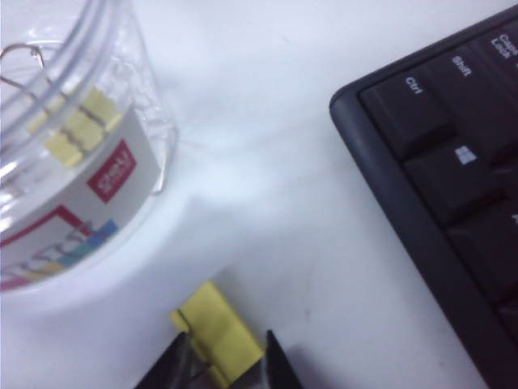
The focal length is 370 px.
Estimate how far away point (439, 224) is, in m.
0.107
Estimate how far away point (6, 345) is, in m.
0.105
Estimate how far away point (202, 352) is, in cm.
10.2
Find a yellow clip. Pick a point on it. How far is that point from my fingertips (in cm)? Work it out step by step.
Where the fingertips would meet: at (229, 336), depth ≈ 9.6 cm
Yellow clip: at (223, 344), depth ≈ 10.0 cm
Forward = object depth − fingertip depth = 10.0 − 9.6 = 0.4 cm
Right of the fingertips ≈ -0.2 cm
Down from the fingertips ≈ 0.4 cm
Total distance = √(forward² + right² + down²) = √(0.4² + (-0.2)² + 0.4²) = 0.6 cm
